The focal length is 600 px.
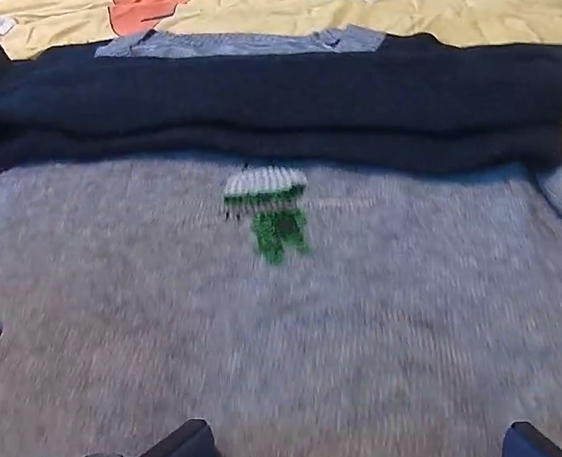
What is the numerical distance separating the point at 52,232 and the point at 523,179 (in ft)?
0.647

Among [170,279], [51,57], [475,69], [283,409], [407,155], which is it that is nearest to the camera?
[283,409]

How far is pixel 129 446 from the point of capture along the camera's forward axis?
150 mm

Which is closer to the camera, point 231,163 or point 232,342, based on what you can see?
point 232,342

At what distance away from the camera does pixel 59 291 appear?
0.206 meters

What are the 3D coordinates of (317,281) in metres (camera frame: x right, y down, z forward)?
(0.012, 0.018, 0.200)

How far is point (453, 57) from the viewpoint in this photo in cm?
31.3

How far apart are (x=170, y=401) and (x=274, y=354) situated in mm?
34

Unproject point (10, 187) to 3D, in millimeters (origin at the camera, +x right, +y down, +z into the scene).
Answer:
(-132, -23, 271)

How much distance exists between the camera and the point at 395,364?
0.547 ft

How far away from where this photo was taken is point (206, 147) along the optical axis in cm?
27.7

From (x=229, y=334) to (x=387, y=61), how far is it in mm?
202

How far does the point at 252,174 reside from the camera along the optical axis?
0.260 meters

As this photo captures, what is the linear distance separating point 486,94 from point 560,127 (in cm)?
4.8

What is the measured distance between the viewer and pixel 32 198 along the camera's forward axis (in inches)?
10.23

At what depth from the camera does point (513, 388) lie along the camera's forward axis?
155mm

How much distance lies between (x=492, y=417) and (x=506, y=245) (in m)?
0.077

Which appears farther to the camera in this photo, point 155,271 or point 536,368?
point 155,271

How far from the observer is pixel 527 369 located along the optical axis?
0.159 meters

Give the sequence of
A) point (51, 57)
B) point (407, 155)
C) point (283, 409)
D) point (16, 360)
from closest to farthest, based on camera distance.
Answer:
point (283, 409), point (16, 360), point (407, 155), point (51, 57)

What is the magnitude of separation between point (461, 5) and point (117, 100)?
322 millimetres

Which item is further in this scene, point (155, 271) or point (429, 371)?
point (155, 271)

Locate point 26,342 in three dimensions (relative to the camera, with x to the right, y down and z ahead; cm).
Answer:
(-8.6, 3.6, 18.6)
